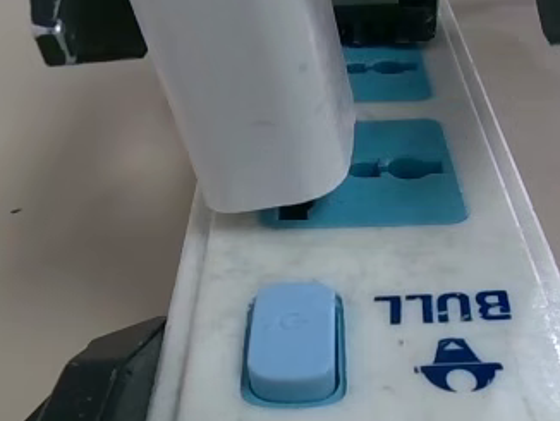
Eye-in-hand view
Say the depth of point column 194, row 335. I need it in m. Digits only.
0.090
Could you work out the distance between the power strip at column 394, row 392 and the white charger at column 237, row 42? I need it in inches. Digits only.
1.8
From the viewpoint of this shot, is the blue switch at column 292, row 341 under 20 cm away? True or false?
true
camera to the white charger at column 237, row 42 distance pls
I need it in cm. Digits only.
8.6
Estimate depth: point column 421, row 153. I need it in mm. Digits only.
120
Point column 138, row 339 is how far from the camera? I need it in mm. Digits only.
90
